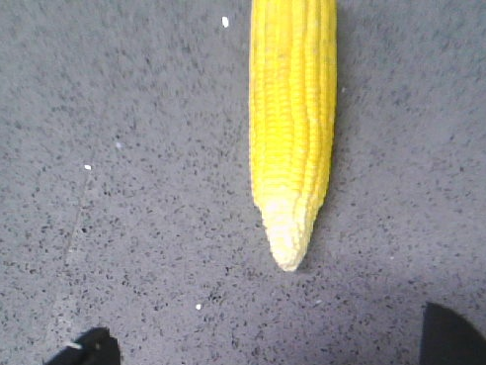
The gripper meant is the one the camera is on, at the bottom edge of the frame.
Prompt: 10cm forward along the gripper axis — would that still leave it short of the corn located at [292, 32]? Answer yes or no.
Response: yes

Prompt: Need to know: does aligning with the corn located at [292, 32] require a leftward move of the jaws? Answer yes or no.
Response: no

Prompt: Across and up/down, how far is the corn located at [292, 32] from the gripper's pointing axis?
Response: 1.1cm right / 7.6cm up

